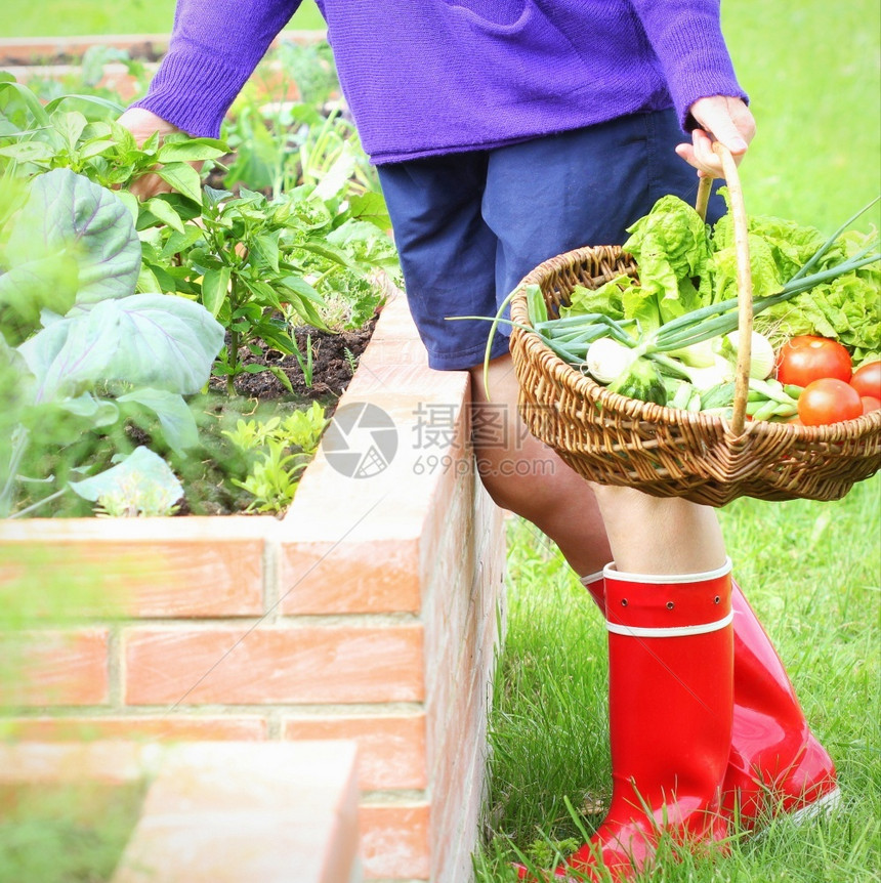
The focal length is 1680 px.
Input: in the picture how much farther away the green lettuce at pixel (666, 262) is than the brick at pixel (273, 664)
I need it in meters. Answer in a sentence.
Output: It's 0.24 meters farther away.
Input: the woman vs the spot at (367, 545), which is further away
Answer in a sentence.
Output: The woman sits farther back.
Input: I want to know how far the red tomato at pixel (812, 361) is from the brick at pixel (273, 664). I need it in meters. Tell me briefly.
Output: About 0.57 meters.
